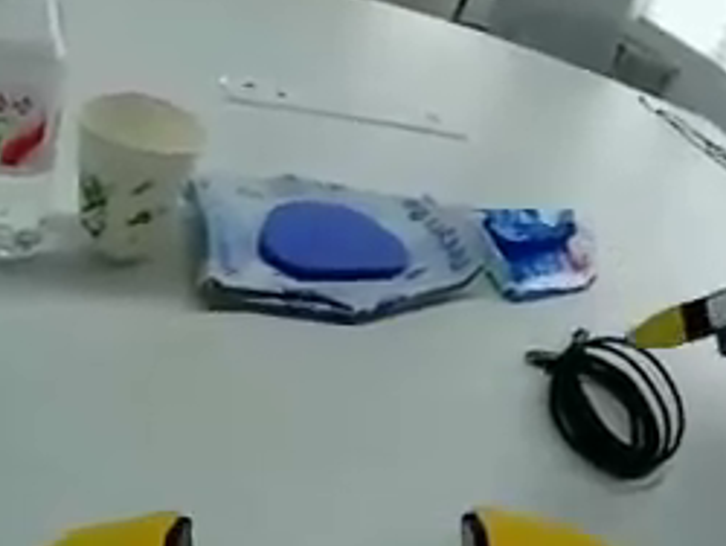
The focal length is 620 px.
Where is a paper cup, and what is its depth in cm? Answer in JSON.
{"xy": [140, 140], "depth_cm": 32.3}
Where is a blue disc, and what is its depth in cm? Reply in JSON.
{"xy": [306, 239], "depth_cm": 40.5}
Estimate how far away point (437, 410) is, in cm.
33.6
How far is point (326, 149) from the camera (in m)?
0.55
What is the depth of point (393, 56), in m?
0.88
